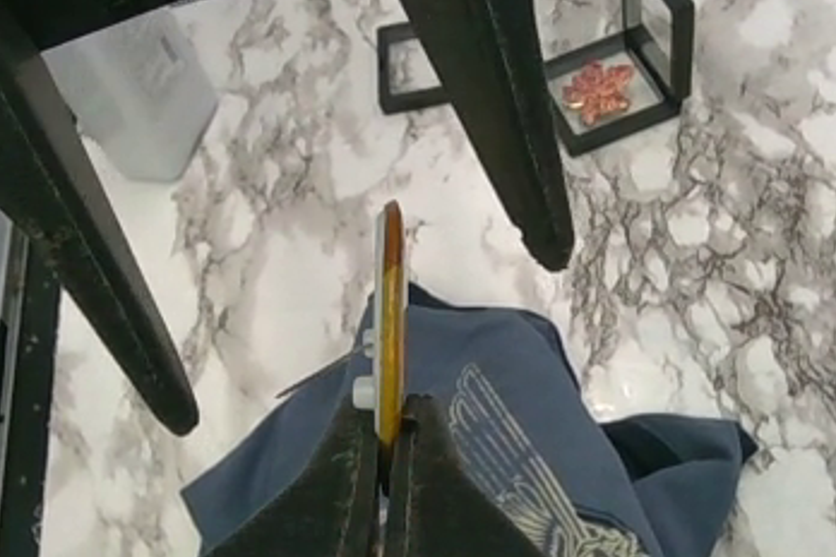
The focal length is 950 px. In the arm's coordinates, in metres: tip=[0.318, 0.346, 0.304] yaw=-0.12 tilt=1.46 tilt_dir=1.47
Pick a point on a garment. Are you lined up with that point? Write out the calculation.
Garment: at (628, 498)
Going straight down, the gripper lands at: (395, 417)
Offset right in the image ≈ 0.043 m
Offset up in the image ≈ 0.059 m (measured in the arm's xy plane; from this camera angle, the point appears below the landing spot)
Image right, in the arm's axes = (cos(yaw), sin(yaw)) = (cos(-0.12), sin(-0.12)) = (0.993, -0.120)
Image up, in the arm's axes = (-sin(yaw), cos(yaw)) = (0.120, 0.993)
Move = offset right × image right + offset up × image up = 0.043 × (0.993, -0.120) + 0.059 × (0.120, 0.993) = (0.050, 0.053) m
Target = tip + move = (0.318, 0.346) + (0.050, 0.053) = (0.368, 0.399) m
Distance to move = √(0.050² + 0.053²) = 0.073 m
Lined up (within 0.02 m)? 0.073 ≥ 0.02, so no
